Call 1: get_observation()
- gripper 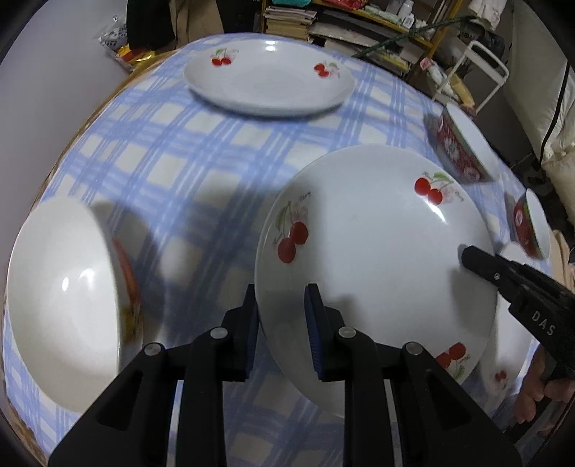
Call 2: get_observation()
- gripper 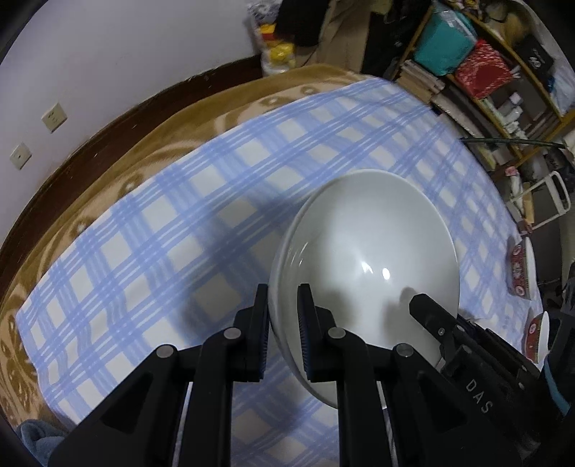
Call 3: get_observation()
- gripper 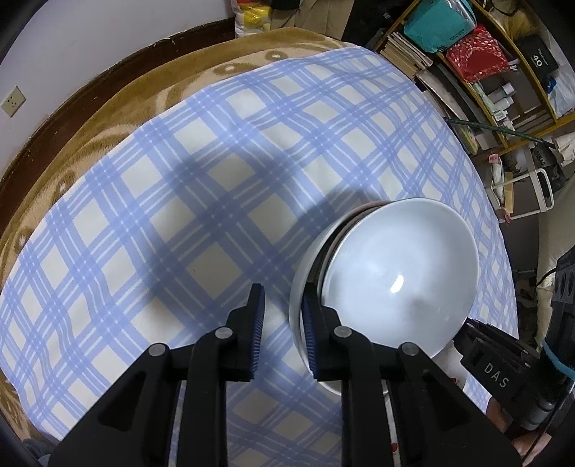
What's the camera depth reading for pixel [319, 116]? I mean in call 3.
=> 7.6 inches
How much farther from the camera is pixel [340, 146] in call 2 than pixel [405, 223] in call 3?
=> 4.3 inches
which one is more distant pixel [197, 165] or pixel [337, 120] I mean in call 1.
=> pixel [337, 120]
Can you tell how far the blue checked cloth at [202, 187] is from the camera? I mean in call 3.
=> 6.0 inches
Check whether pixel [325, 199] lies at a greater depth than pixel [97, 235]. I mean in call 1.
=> yes
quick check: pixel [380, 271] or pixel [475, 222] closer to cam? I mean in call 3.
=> pixel [380, 271]
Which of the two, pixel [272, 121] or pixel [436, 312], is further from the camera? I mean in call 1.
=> pixel [272, 121]
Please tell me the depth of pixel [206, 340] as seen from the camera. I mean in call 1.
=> 2.8 inches
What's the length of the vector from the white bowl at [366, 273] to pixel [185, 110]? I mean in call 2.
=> 15.6 inches
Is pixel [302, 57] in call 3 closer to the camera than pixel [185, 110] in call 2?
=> yes
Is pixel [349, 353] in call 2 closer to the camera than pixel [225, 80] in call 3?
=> yes
